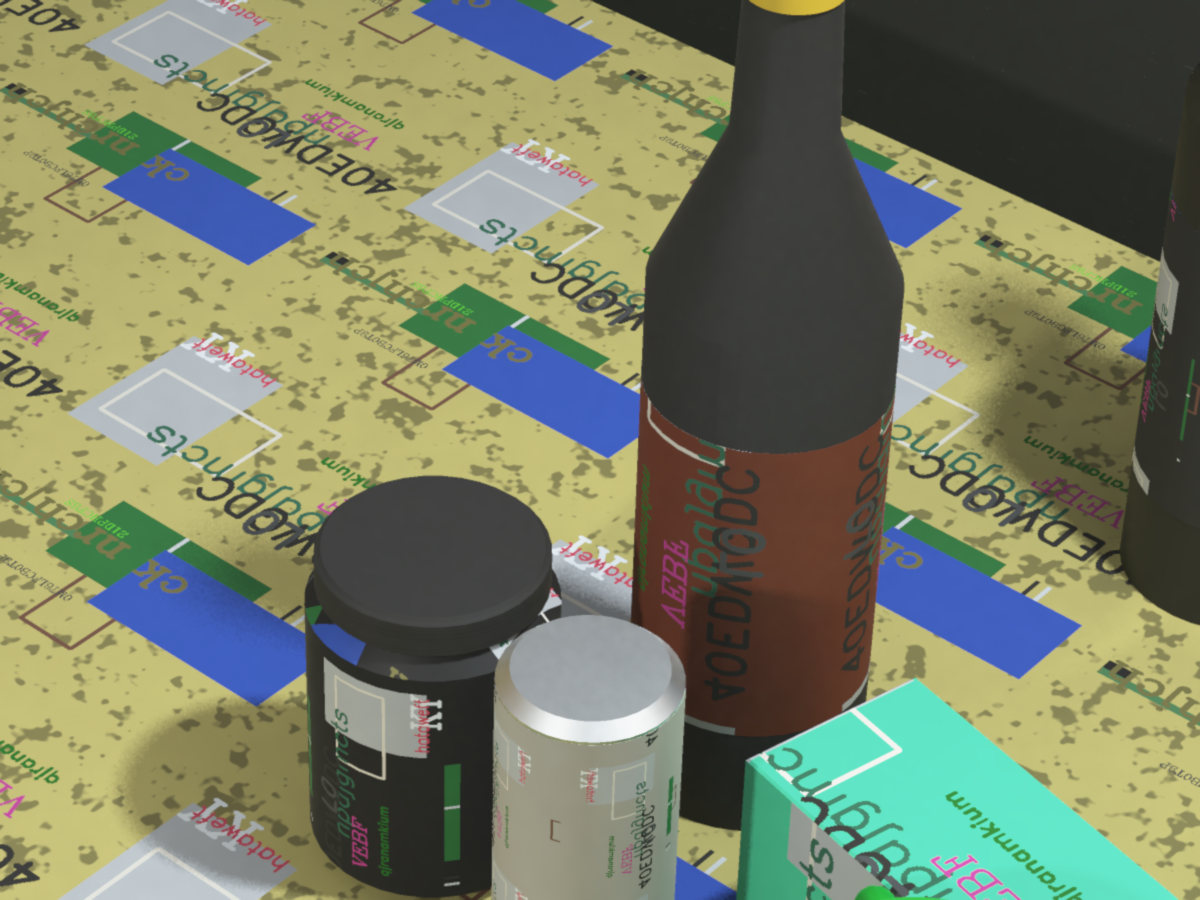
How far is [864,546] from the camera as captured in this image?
1.132 meters

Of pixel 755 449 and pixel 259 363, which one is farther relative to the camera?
pixel 259 363

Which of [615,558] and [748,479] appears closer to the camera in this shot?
[748,479]

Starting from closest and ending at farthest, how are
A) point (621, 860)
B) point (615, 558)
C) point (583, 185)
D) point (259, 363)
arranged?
point (621, 860) → point (615, 558) → point (259, 363) → point (583, 185)

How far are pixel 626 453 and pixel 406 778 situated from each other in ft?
0.812

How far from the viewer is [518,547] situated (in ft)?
3.646

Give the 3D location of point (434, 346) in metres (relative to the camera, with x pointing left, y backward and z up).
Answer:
(0.061, -1.383, 0.038)

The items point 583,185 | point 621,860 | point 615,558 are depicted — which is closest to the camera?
point 621,860

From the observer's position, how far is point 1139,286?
1426 millimetres

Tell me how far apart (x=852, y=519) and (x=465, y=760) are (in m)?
0.136

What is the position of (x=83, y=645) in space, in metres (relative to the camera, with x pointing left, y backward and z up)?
(0.171, -1.244, -0.065)

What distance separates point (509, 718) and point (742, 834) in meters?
0.109

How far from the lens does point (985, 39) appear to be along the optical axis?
1.691m

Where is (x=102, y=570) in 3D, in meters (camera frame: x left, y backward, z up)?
(0.169, -1.275, -0.041)

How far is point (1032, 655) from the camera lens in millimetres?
1253

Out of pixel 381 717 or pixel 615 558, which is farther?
pixel 615 558

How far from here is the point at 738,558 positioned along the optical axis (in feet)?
3.660

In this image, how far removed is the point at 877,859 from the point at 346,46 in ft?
1.950

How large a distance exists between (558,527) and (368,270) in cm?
16.9

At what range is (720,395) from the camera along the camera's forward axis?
1082 millimetres

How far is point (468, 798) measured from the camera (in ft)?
3.687

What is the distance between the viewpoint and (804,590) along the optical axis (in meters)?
1.125

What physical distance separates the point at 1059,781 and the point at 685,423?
199mm
